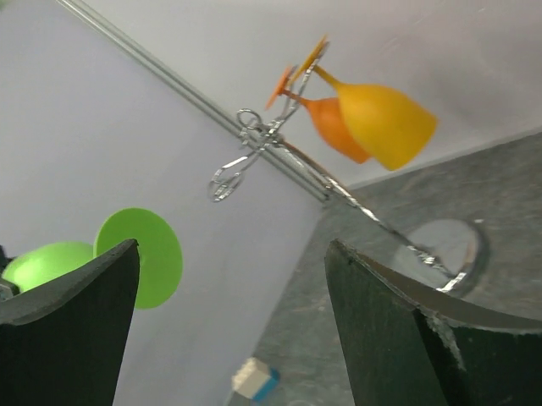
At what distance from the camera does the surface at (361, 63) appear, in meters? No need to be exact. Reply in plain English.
The distance between the lens and the surface at (361, 63) is 0.65m.

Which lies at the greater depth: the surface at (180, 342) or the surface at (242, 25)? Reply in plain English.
Out of the surface at (180, 342) and the surface at (242, 25), the one further from the camera is the surface at (180, 342).

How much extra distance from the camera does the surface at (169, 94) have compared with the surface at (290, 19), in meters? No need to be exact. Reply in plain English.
Seen from the camera, the surface at (169, 94) lies further off than the surface at (290, 19) by about 0.29m.

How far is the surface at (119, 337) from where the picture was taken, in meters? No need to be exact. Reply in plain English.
The surface at (119, 337) appears at a camera distance of 0.12m.

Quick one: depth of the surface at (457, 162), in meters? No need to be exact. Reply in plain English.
The distance between the lens and the surface at (457, 162) is 0.67m.

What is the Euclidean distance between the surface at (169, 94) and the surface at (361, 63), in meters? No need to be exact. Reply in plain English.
The vector from the surface at (169, 94) to the surface at (361, 63) has a length of 0.50m.

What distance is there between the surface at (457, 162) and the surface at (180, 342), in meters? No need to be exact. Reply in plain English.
Straight-line distance, the surface at (457, 162) to the surface at (180, 342): 0.70m.

